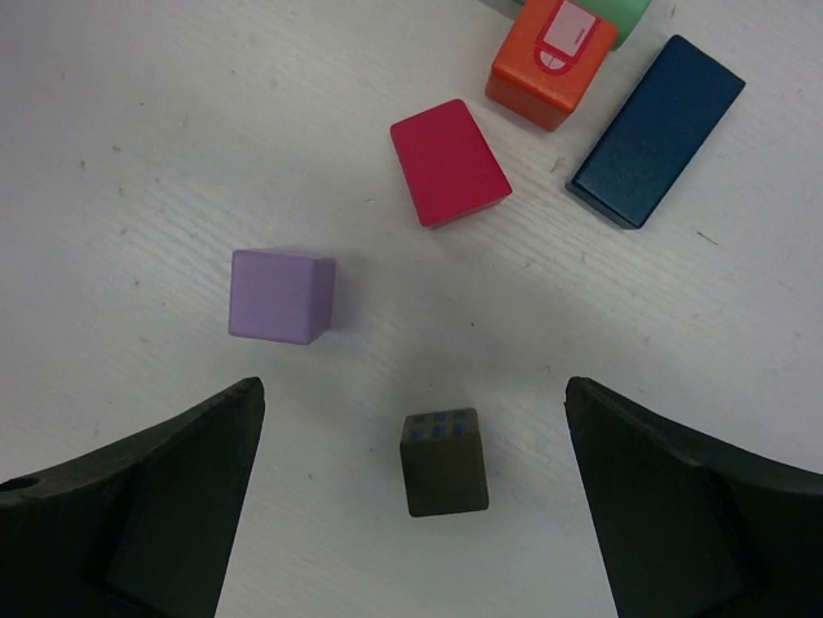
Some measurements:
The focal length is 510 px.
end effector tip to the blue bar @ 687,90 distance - 0.131 m.
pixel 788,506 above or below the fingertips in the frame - Below.
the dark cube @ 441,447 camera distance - 0.173 m.
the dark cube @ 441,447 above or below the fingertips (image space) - Below.
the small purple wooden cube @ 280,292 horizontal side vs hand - Left.
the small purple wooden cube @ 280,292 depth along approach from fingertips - 0.032 m.
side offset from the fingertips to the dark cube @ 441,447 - 0.008 m right.
